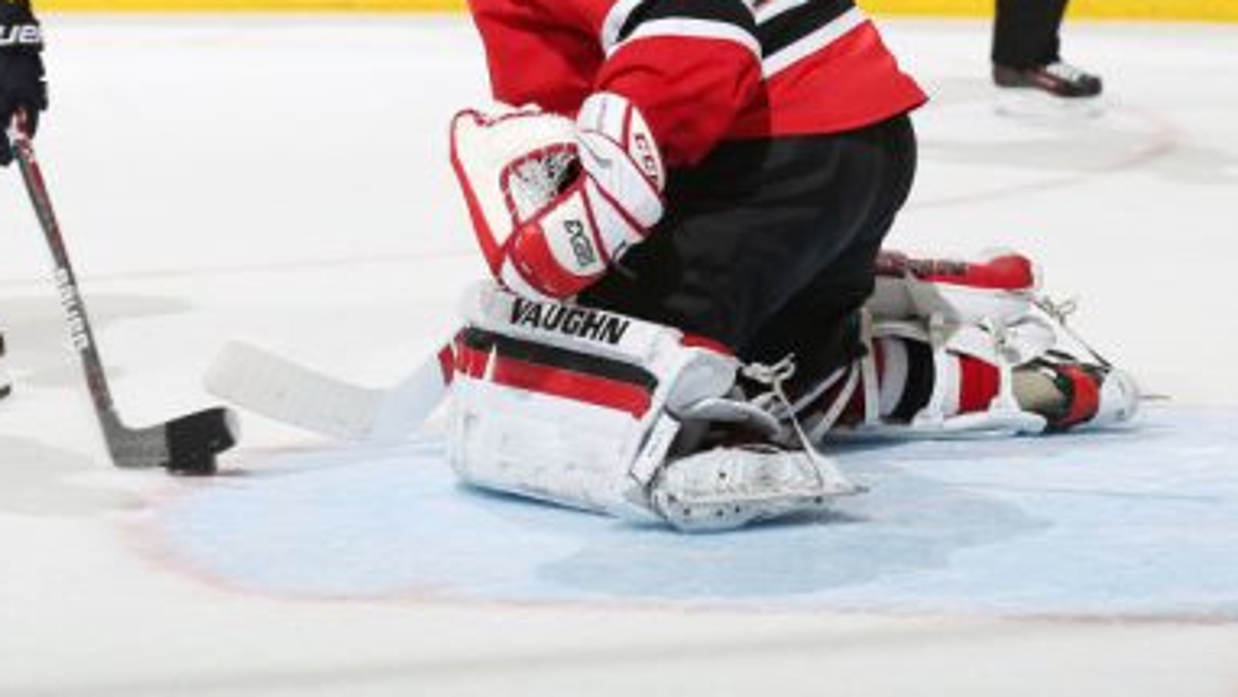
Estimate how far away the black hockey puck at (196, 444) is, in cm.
729.5
